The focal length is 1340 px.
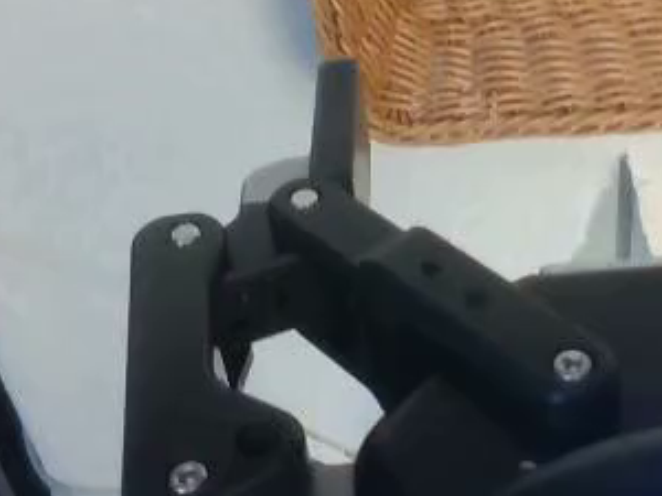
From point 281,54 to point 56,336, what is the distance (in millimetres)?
259

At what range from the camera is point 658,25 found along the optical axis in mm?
612

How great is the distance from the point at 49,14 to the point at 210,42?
0.075 metres

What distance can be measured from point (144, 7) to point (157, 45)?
0.87 inches

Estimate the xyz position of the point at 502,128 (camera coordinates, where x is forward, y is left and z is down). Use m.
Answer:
(0.598, -0.077, -0.054)

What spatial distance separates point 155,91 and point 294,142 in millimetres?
74

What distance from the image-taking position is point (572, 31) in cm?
61.4

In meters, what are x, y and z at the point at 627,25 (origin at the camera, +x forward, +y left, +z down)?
(0.613, -0.137, -0.103)

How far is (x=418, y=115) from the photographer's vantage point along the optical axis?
605 millimetres

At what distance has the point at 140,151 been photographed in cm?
70.8

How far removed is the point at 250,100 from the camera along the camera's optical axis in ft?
2.229

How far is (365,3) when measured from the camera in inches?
22.84

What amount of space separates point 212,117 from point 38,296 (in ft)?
0.581

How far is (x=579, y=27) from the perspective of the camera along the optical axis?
2.013 ft

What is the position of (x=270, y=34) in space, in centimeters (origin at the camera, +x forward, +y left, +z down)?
(64.8, 2.9, -10.3)

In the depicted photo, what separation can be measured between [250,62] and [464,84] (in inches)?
4.48

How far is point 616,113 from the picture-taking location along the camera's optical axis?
600 millimetres

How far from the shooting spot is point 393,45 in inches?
24.07
